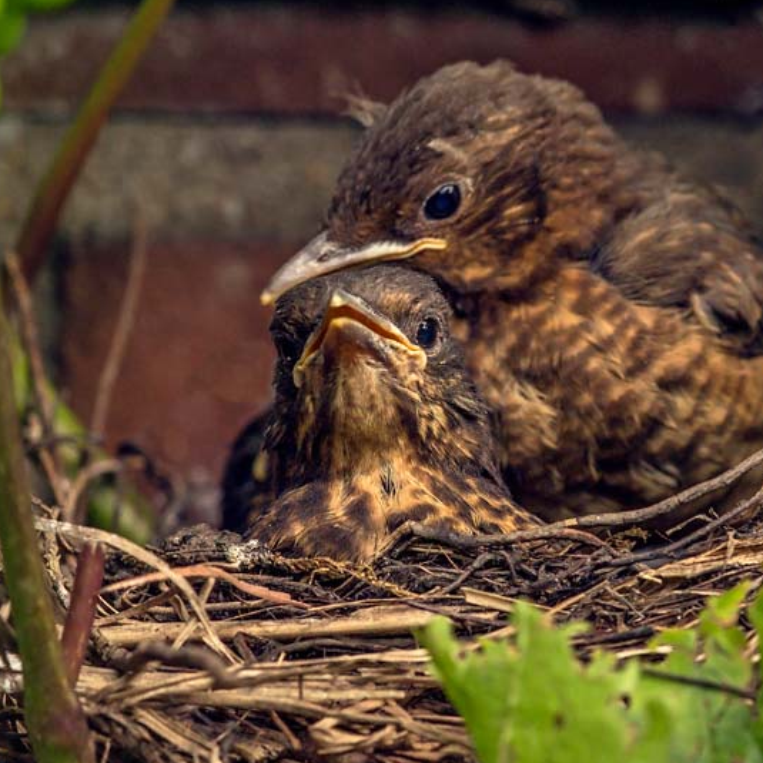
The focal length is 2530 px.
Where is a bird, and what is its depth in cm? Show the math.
Pixel: (571, 284)
Edges: (357, 104), (750, 451)
Span in the image = sqrt((750 - 357)^2 + (451 - 104)^2) = 524 px
Physical span ≈ 8.9 cm
Depth = focal length * physical span / span in the image = 2530 * 8.9 / 524 = 43.0 cm
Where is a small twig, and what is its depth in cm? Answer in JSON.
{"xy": [10, 481], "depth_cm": 28.4}
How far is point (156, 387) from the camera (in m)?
0.480
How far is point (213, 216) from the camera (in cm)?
47.8
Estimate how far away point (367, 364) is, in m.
0.401
